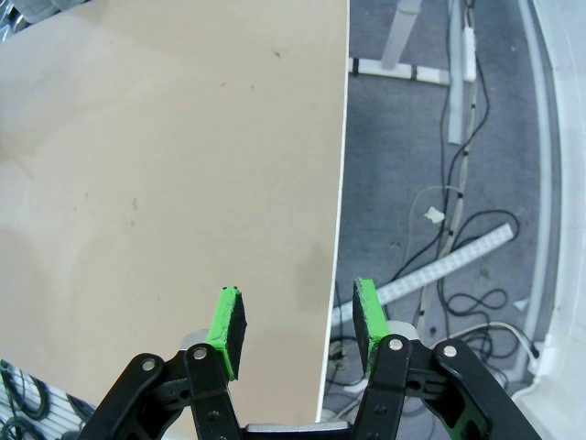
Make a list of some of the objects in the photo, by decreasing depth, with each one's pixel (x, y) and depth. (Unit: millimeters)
white power strip: [389, 292], 1170 mm
black cable: [471, 311], 1133 mm
black cable: [485, 353], 1124 mm
white power strip: [468, 33], 1112 mm
white power strip: [60, 419], 532 mm

